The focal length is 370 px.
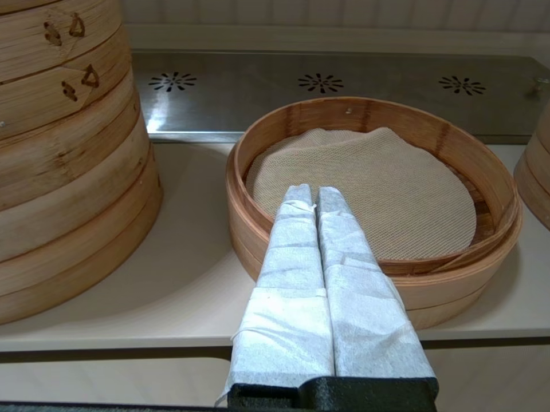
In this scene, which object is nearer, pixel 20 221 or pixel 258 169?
pixel 20 221

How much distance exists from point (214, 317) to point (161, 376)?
72mm

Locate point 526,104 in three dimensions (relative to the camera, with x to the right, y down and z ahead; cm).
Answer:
(42.7, -17.3, 62.3)

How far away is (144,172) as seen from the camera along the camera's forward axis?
35.3 centimetres

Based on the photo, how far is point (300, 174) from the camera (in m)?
0.371

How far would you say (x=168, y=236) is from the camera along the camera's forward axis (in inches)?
14.90

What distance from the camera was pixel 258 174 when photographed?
362 millimetres

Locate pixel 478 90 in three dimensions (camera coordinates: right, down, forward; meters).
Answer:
(0.361, -0.205, 0.654)

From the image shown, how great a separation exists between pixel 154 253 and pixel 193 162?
0.141 metres

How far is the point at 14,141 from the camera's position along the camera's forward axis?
9.12 inches

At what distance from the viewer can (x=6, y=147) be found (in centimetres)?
23.0

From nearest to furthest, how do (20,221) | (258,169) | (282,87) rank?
(20,221), (258,169), (282,87)

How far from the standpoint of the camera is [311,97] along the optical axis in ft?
1.973

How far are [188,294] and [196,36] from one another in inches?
23.51

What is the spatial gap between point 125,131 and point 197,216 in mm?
122

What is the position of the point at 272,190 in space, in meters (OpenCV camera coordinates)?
(-0.002, -0.015, 0.351)

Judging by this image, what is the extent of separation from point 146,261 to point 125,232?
0.037 metres

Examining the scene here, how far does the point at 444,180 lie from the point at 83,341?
0.363 meters

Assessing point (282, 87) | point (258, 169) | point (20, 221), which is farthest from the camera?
point (282, 87)

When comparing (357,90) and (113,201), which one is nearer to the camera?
(113,201)

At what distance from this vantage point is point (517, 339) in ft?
1.061

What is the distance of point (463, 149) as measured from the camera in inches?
15.21

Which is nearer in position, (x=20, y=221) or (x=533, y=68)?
(x=20, y=221)
